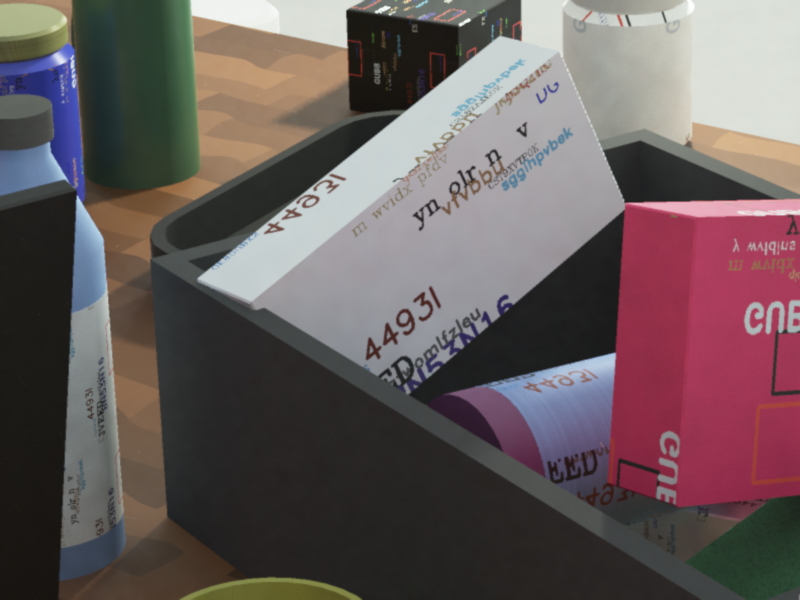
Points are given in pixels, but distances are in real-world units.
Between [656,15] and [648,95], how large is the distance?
0.150 feet

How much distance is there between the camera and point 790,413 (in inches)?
37.77

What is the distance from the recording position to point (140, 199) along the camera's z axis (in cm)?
154.9

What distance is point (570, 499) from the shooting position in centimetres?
93.9

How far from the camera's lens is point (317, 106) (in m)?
1.687

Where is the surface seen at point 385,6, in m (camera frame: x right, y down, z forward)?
(-0.009, -0.175, 1.656)

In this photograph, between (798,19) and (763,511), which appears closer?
(763,511)

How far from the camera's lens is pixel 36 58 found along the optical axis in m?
1.479

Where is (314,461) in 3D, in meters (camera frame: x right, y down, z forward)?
(-0.033, 0.062, 1.069)

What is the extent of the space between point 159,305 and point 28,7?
41.3cm

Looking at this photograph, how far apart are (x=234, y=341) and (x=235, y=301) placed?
1.6cm

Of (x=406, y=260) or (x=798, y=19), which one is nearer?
(x=406, y=260)

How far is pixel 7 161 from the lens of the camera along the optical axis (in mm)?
1092

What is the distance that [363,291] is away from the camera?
44.30 inches

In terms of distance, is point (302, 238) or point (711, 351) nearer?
point (711, 351)

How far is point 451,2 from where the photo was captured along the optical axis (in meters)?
1.660

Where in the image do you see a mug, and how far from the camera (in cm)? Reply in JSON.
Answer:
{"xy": [136, 91], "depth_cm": 154.1}

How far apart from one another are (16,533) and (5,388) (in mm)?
69
